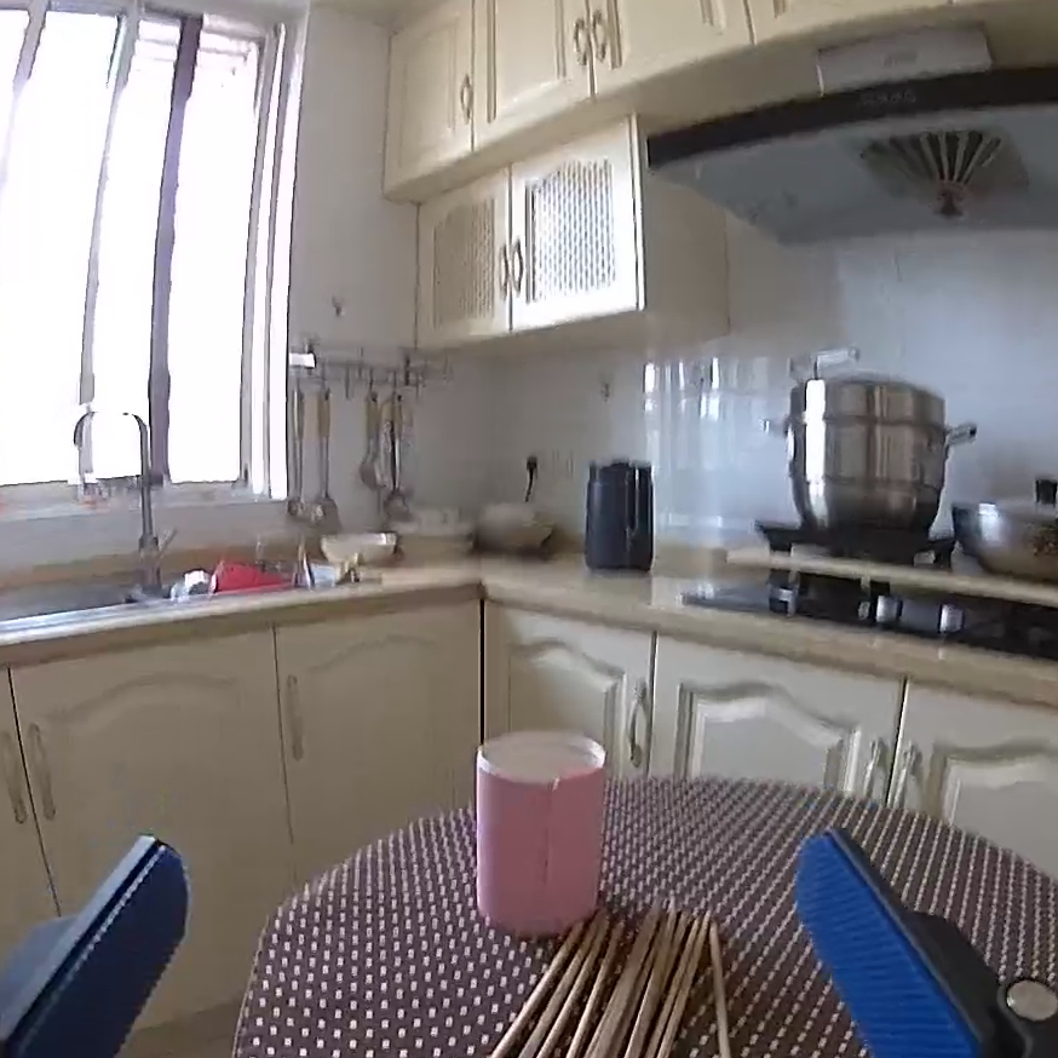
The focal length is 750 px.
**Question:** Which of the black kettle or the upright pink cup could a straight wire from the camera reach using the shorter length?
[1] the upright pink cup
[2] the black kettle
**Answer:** [1]

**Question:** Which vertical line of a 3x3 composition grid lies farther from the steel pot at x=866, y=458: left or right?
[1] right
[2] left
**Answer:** [2]

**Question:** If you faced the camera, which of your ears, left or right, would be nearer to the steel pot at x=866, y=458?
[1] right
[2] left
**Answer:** [2]

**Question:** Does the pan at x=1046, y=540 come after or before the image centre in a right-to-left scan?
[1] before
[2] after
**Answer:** [1]

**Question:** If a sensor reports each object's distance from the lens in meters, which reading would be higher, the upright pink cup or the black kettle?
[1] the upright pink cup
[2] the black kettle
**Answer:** [2]

